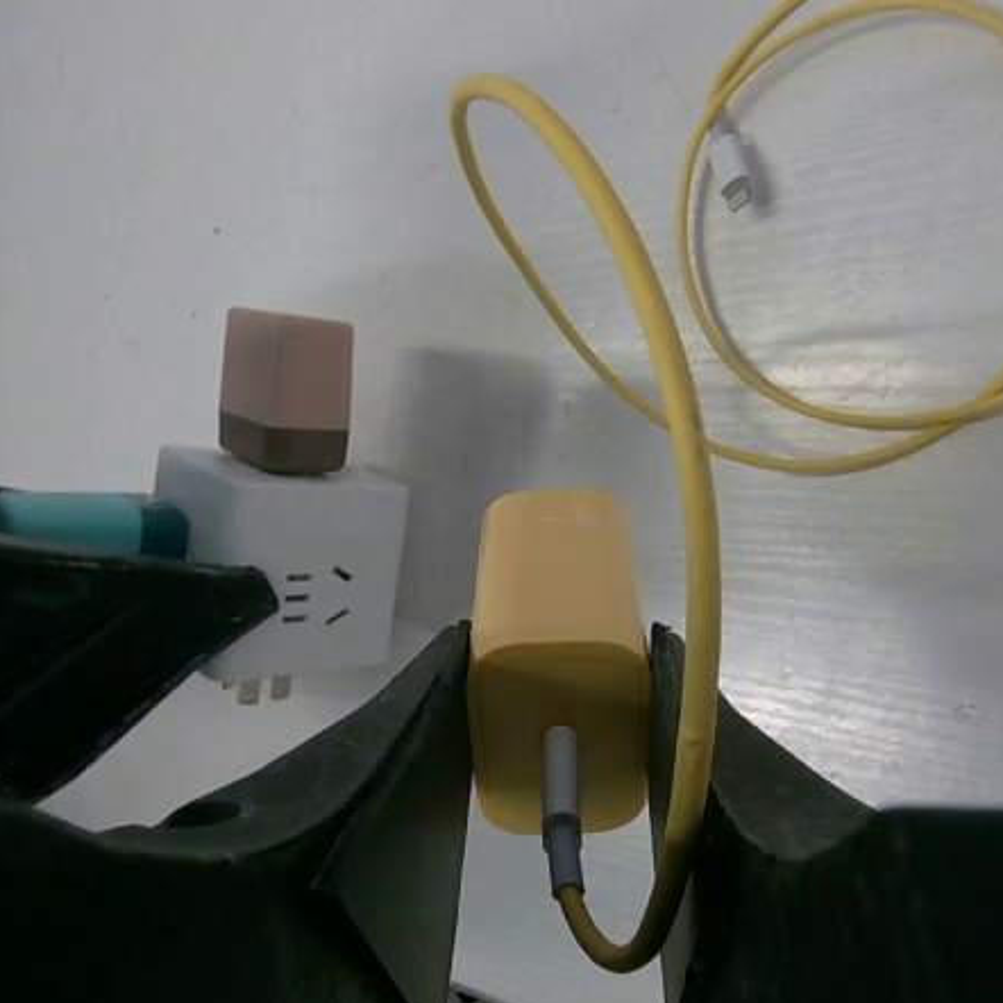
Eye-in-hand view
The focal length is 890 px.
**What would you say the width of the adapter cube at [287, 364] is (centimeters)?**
3.8 centimeters

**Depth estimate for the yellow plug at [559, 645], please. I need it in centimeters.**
12.5 centimeters

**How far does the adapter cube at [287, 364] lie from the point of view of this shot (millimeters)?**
255 millimeters

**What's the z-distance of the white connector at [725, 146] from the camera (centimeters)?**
24.4 centimeters

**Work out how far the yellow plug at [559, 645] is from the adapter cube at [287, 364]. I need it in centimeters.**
16.7 centimeters

